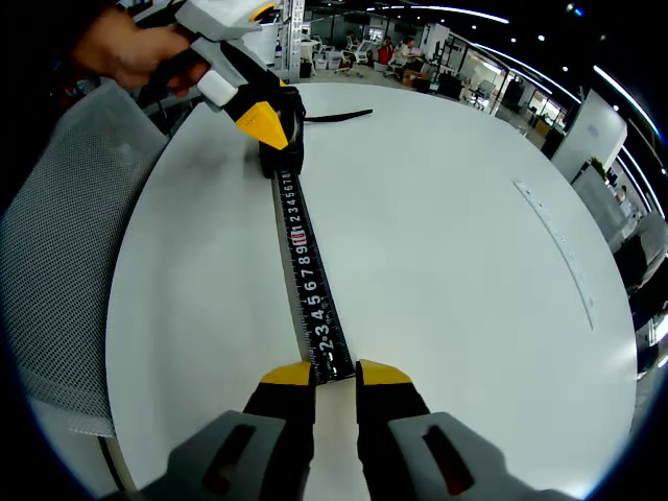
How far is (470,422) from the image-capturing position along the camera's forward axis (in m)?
0.108

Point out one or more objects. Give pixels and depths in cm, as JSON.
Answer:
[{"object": "blade", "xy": [308, 280], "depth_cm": 14.3}]

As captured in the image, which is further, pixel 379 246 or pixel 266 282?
pixel 379 246

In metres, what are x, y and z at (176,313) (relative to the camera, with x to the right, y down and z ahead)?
(-0.122, 0.042, 0.130)

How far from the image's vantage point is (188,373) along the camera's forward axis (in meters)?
0.109

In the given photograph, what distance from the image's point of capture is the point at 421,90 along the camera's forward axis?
312.1 cm

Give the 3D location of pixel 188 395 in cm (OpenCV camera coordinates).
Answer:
(-10.2, 9.2, 10.1)

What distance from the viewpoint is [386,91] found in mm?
455

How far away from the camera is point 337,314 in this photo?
13.2 cm

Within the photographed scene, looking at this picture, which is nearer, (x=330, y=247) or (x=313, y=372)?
(x=313, y=372)

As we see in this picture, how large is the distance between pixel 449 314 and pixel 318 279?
0.105 metres

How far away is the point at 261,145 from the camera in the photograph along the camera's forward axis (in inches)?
7.49

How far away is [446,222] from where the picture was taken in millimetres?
205

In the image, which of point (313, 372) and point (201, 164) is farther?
point (201, 164)

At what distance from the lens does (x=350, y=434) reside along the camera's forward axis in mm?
104

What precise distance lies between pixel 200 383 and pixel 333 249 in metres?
0.142

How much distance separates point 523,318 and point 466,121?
533 millimetres

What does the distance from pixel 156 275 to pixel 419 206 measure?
0.260m
